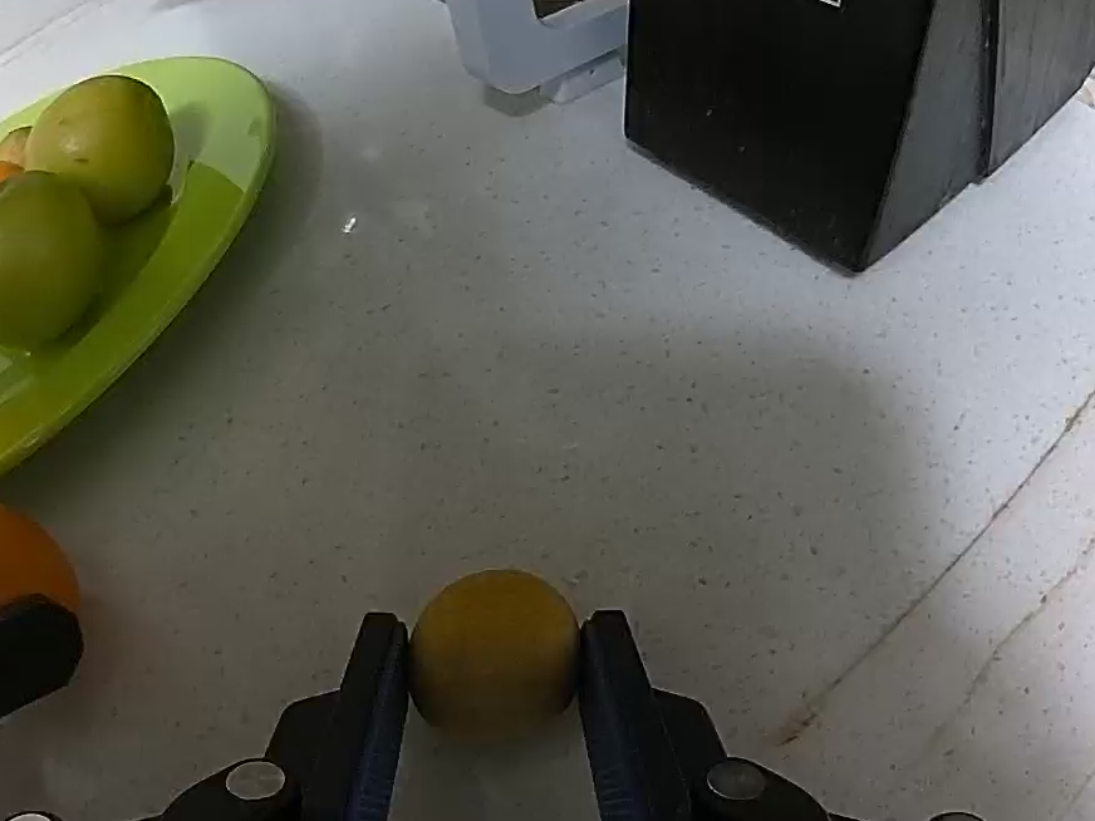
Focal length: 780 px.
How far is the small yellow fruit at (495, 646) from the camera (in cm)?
11.9
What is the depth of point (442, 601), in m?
0.116
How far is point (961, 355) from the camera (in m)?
0.150
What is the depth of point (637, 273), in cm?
18.0
